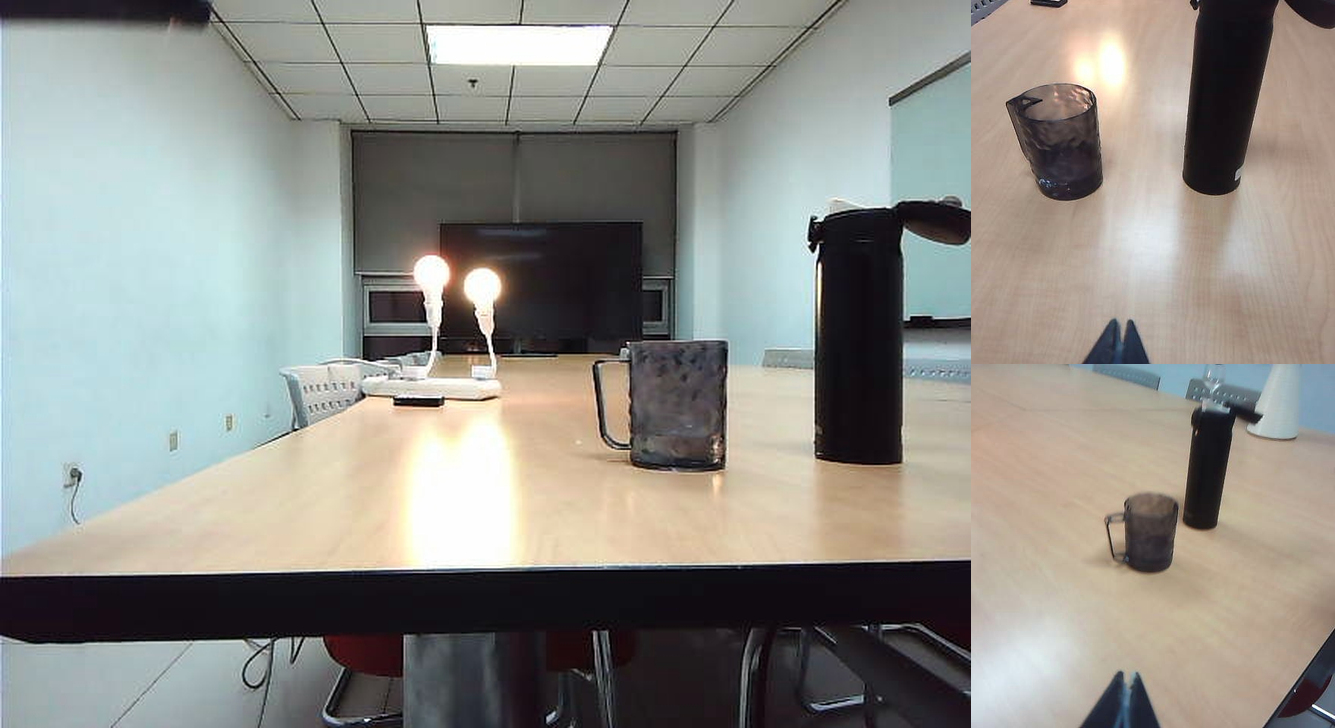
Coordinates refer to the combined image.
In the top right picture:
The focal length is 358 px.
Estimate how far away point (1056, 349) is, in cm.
26.0
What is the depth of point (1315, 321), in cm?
27.5
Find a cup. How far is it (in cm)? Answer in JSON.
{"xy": [1061, 141], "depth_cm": 32.6}
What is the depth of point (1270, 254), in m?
0.323
